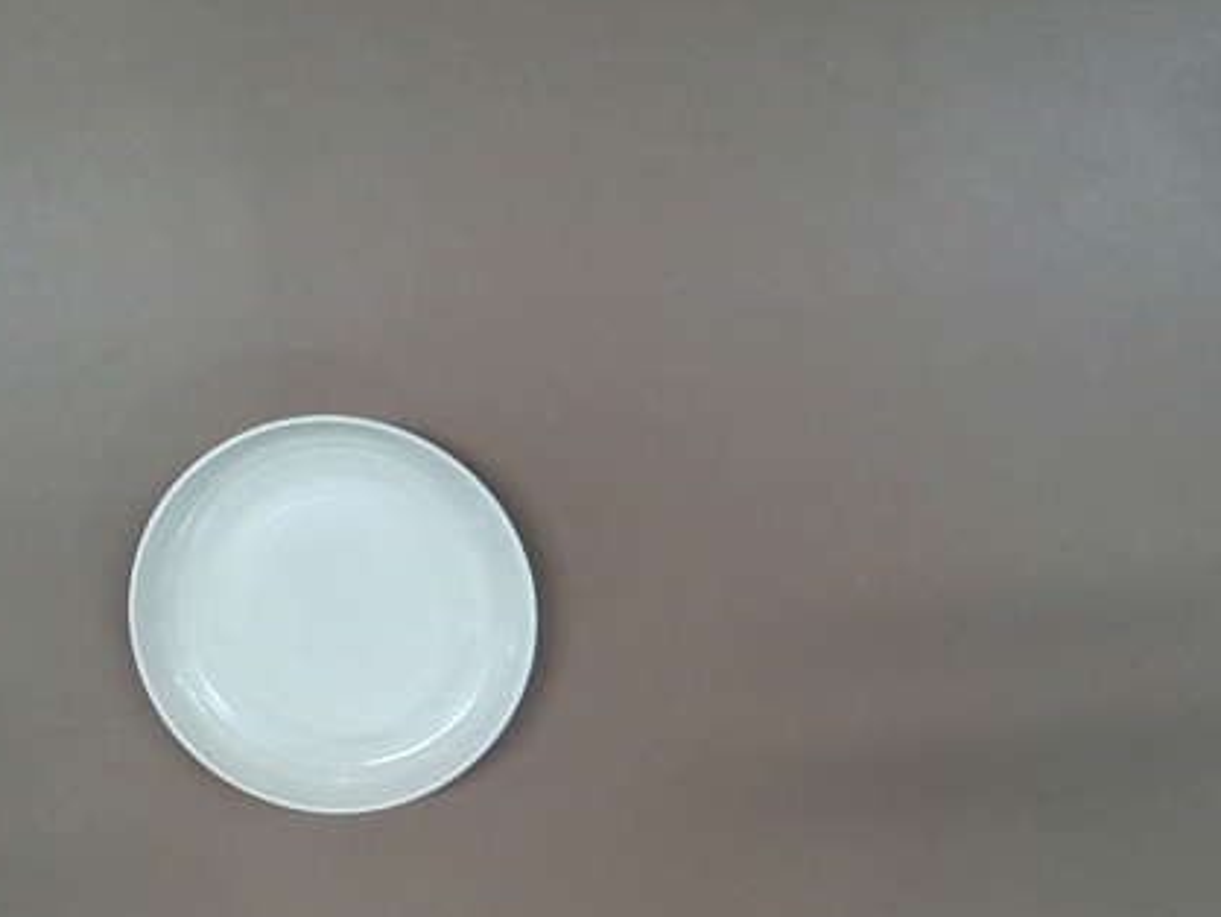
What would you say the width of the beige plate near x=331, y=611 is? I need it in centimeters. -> Roughly 20.0 centimeters.
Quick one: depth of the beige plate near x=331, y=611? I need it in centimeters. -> It's about 56.9 centimeters away.
